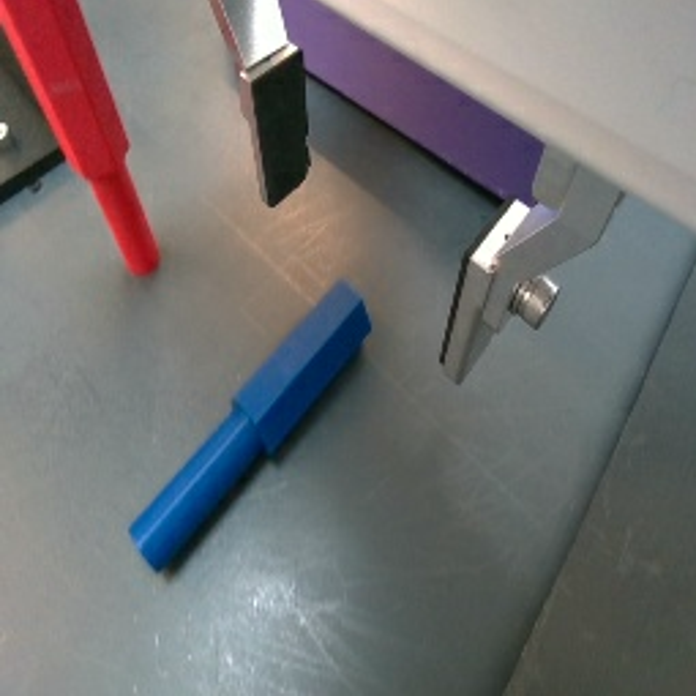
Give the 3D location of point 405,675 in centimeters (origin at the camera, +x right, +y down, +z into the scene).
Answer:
(1.7, 7.5, 12.9)

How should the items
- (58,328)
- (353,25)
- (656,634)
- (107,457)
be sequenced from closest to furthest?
(656,634), (107,457), (58,328), (353,25)

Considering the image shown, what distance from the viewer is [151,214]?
0.211 metres

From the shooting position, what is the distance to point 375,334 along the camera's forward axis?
0.596ft

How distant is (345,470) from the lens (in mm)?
156

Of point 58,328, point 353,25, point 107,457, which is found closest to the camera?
point 107,457

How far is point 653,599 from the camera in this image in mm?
114

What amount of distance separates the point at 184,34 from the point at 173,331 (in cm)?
18.9

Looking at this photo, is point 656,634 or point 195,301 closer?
point 656,634

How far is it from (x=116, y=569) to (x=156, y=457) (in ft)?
0.101

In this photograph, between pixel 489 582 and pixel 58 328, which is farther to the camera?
pixel 58 328

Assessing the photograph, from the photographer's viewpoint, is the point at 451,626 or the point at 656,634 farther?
the point at 451,626

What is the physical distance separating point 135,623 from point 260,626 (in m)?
0.040

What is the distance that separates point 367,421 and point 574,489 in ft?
0.254

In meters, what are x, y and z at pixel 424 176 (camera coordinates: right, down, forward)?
(0.040, -0.068, 0.225)

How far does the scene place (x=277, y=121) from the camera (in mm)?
157

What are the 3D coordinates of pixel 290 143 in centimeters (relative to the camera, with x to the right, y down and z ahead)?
(-2.3, -6.1, 16.7)

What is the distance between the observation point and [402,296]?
19.1 cm

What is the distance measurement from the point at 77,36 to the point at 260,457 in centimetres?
11.9

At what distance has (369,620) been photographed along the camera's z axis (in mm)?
135

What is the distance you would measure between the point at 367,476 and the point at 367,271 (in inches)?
2.92

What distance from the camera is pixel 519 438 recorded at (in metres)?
0.163

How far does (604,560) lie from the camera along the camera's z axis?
0.128 meters
